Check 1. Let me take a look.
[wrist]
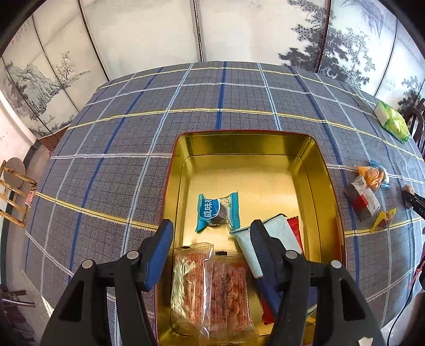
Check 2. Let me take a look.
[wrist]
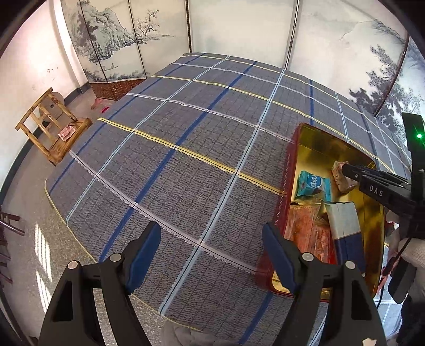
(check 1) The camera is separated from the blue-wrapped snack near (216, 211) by 161 mm.
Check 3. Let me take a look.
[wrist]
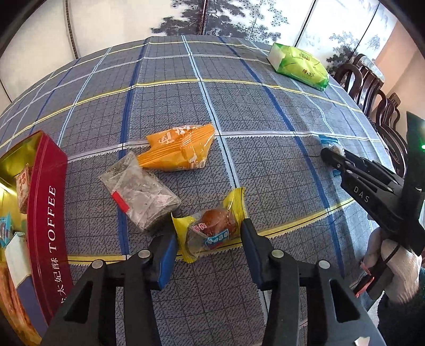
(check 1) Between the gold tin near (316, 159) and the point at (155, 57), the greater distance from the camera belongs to the point at (155, 57).
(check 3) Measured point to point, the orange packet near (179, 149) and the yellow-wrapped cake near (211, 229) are 61 mm apart.
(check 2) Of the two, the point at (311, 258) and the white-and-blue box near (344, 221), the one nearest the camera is the point at (311, 258).
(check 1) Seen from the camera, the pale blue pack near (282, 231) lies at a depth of 143 mm.
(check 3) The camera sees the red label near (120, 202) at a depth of 100 mm.
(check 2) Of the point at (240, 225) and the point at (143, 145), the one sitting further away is the point at (143, 145).
